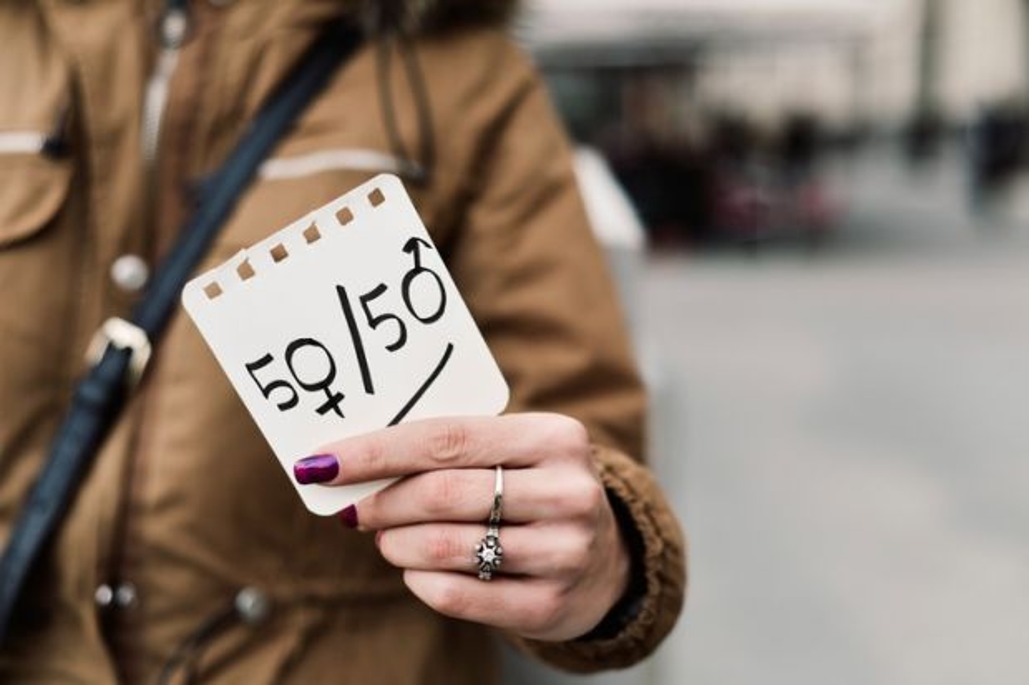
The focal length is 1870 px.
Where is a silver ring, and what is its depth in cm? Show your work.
Position in the image: (492, 539)
Endpoints: (485, 579), (502, 468)
Span in pixels = sqrt((502 - 485)^2 + (579 - 468)^2) = 112 px
Actual span: about 3.7 cm
Distance from the camera = focal length * actual span / span in pixels = 1870 * 3.7 / 112 = 61.8 cm
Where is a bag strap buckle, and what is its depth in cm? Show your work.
Position in the image: (121, 342)
Endpoints: (97, 330), (148, 360)
Span in pixels = sqrt((148 - 97)^2 + (360 - 330)^2) = 59 px
Actual span: about 2.2 cm
Distance from the camera = focal length * actual span / span in pixels = 1870 * 2.2 / 59 = 69.7 cm
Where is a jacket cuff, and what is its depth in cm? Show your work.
Position in the image: (644, 584)
Endpoints: (606, 667), (651, 473)
Span in pixels = sqrt((651 - 606)^2 + (667 - 473)^2) = 199 px
Actual span: about 7.3 cm
Distance from the camera = focal length * actual span / span in pixels = 1870 * 7.3 / 199 = 68.6 cm
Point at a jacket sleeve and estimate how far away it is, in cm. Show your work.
Position in the image: (563, 340)
Endpoints: (508, 52), (648, 654)
Span in pixels = sqrt((648 - 508)^2 + (654 - 52)^2) = 618 px
Actual span: about 24.2 cm
Distance from the camera = focal length * actual span / span in pixels = 1870 * 24.2 / 618 = 73.2 cm
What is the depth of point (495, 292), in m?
0.729
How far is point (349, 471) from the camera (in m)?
0.597
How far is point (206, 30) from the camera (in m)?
0.734
